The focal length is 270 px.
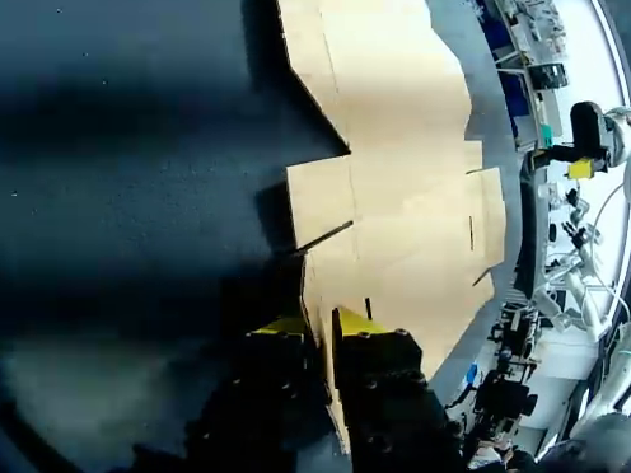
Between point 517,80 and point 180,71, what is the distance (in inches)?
179.52

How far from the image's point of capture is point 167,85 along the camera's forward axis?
0.082 metres

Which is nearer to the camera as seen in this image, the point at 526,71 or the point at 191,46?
the point at 191,46

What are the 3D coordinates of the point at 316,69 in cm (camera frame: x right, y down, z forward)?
(0.0, -8.9, 12.3)

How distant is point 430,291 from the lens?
209 millimetres

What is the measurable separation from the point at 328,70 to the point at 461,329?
30.5cm

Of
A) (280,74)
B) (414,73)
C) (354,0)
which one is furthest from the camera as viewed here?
(414,73)

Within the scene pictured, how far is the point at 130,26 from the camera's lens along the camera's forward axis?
6.5 cm

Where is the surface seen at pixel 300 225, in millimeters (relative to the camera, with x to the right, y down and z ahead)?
(-7, -5, 125)

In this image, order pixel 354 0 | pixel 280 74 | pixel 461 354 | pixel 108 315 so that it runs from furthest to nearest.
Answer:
pixel 461 354, pixel 354 0, pixel 280 74, pixel 108 315

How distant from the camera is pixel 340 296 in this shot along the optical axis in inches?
5.47

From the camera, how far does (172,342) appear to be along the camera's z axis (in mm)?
92

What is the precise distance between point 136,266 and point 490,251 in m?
0.382

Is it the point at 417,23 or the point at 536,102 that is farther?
the point at 536,102

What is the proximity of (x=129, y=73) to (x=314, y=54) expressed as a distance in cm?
9.6

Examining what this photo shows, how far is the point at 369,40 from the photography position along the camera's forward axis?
147 mm

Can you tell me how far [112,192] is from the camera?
75 mm

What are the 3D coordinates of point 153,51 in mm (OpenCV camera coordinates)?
(-68, -73, 75)

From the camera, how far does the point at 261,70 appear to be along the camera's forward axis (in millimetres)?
108

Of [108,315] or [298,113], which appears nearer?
[108,315]

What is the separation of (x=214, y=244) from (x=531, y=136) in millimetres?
4665

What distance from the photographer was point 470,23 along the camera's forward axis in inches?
14.22

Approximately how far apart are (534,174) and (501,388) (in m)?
2.740
